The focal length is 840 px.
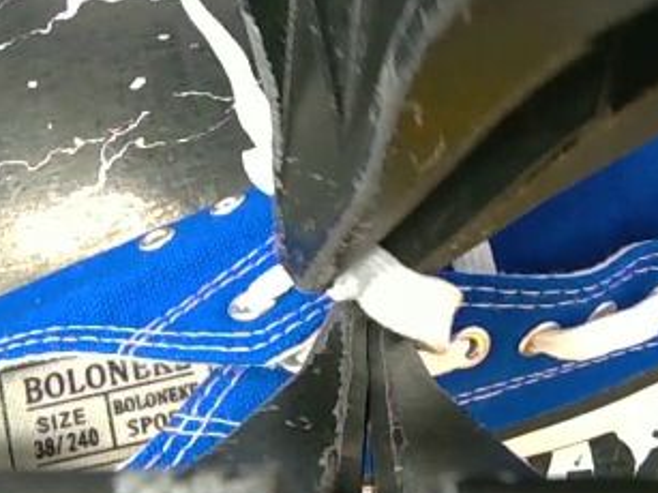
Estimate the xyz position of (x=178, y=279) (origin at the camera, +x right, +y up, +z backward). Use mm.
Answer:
(-30, -7, -171)

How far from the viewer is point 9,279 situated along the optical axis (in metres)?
0.23

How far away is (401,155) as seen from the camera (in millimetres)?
90

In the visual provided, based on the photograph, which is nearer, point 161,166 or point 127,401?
point 127,401

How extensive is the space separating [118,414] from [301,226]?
106 millimetres

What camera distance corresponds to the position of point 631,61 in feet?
0.27

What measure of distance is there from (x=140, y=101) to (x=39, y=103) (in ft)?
0.09

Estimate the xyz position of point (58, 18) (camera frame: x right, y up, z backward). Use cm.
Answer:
(-7.7, 6.6, -24.3)

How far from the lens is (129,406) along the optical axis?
20.5 centimetres

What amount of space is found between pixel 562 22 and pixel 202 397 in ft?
0.38

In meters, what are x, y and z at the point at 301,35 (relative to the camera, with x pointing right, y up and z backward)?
(-0.003, 0.026, -0.104)

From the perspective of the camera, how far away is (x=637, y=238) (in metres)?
0.17

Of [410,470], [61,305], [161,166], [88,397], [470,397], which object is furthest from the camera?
[161,166]

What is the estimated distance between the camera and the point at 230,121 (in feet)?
0.77

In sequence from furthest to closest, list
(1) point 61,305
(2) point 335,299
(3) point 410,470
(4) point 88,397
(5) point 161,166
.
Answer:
(5) point 161,166 > (4) point 88,397 > (1) point 61,305 > (2) point 335,299 > (3) point 410,470

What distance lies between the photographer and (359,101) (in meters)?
0.09

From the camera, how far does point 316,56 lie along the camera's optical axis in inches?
4.00

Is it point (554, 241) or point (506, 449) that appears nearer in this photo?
point (506, 449)

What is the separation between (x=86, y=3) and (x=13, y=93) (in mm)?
33

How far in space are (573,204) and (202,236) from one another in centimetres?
7.9

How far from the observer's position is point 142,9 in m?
0.24

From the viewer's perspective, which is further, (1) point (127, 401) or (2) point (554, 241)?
(1) point (127, 401)
